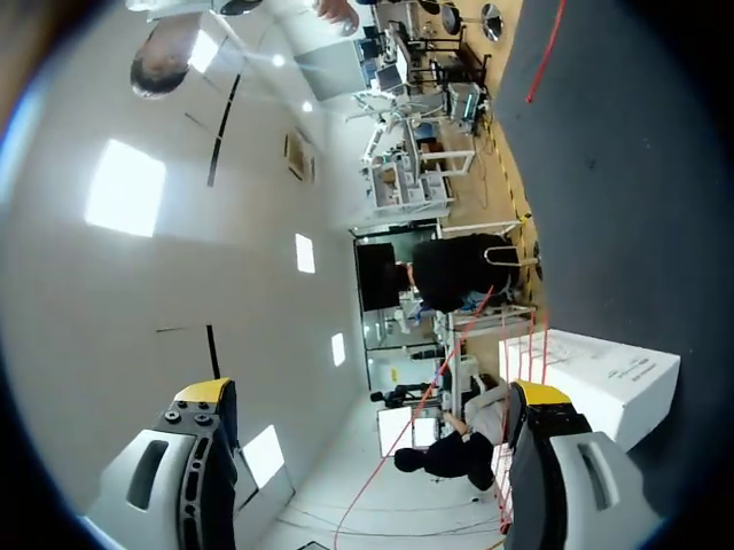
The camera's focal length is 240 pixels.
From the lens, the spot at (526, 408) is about 6 cm away.
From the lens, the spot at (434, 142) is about 416 cm away.
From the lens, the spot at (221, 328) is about 182 cm away.
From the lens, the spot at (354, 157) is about 477 cm away.
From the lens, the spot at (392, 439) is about 213 cm away.
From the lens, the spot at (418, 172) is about 278 cm away.
